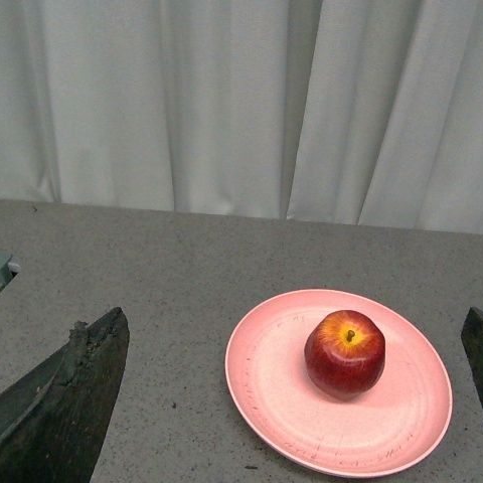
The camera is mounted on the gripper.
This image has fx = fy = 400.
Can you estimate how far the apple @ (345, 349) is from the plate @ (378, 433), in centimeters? 8.8 cm.
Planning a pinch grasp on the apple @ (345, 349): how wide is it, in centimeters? 8.1 cm.
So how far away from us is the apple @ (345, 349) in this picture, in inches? 14.6 in.
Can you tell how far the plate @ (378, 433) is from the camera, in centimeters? 37.6 cm.
